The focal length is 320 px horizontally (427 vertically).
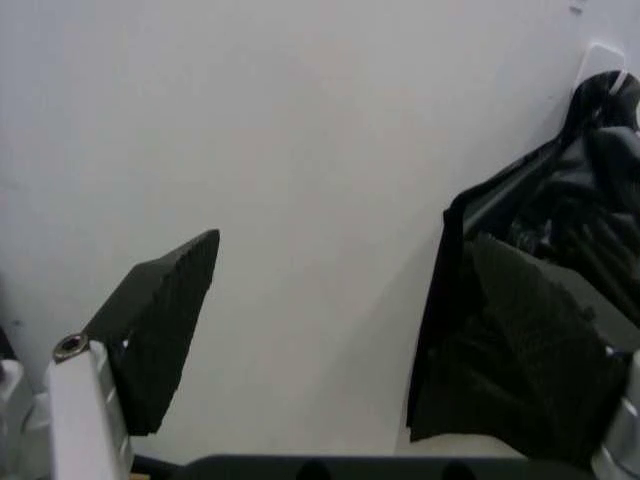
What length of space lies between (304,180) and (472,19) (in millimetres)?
262

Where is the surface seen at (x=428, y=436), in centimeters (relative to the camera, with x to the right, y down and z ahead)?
(16.4, 21.7, 48.1)

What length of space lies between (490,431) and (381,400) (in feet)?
0.57

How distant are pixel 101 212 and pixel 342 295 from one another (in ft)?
1.14

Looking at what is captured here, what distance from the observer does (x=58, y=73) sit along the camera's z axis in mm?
411

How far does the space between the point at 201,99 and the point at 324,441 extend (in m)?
0.42

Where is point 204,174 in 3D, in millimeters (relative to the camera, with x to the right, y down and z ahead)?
(-154, -68, 438)

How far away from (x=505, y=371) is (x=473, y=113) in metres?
0.27

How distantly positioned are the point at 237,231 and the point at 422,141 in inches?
10.57

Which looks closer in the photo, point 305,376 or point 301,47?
point 301,47

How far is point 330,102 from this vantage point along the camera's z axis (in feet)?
1.39

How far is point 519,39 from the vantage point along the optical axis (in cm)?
41.1

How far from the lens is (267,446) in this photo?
522mm

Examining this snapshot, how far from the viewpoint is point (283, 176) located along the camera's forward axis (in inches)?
17.32

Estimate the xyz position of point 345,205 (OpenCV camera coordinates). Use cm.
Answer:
(3.8, -3.8, 44.9)

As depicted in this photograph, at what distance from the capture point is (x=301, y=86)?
41.9cm

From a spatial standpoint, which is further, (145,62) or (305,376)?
(305,376)

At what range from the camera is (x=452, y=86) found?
0.42 meters

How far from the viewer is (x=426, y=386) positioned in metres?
0.45

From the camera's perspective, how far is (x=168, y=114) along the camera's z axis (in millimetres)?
423
